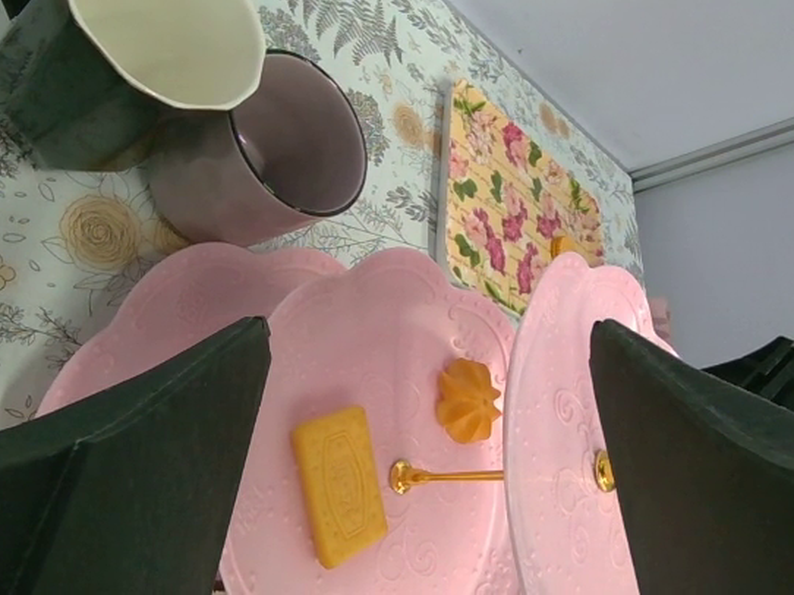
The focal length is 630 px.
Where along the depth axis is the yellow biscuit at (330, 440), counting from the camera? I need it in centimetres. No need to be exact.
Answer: I'd estimate 25 centimetres.
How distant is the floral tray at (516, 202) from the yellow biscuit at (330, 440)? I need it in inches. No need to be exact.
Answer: That's roughly 17 inches.
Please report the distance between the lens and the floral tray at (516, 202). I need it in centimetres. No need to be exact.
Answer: Depth: 65 centimetres.
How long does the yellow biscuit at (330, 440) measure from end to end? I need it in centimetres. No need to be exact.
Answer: It's about 5 centimetres long.
